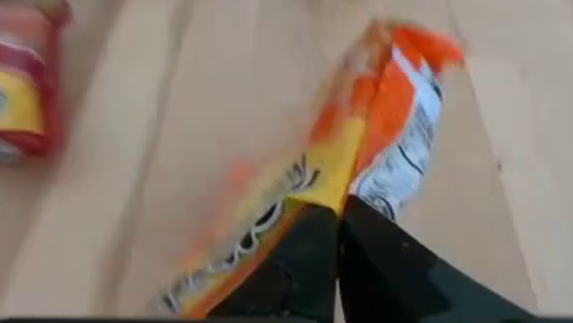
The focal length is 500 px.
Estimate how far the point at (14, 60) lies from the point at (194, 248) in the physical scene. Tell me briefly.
roughly 0.138 m
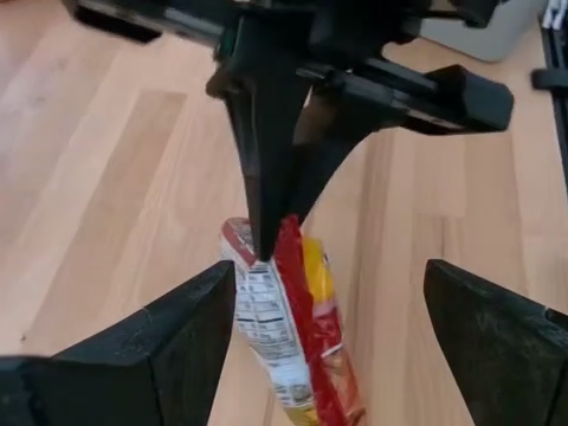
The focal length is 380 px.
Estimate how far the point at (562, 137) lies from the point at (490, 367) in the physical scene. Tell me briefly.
roughly 0.381 m
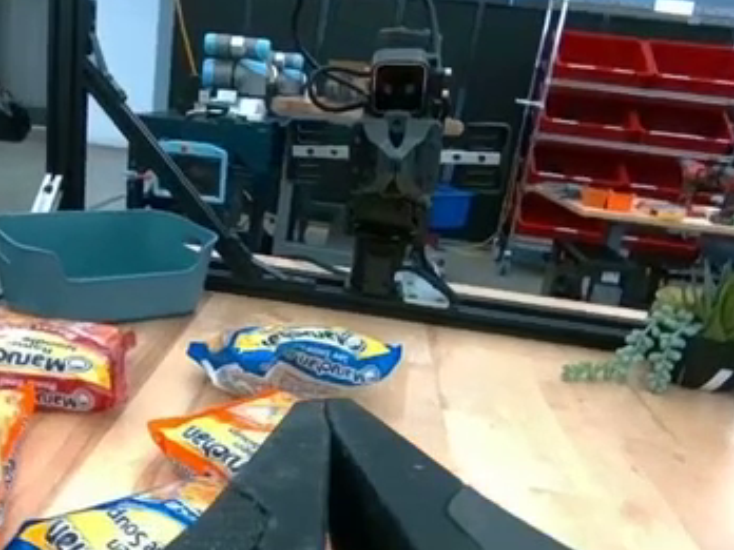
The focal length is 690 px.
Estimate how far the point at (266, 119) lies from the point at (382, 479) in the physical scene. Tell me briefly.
roughly 2.668 m
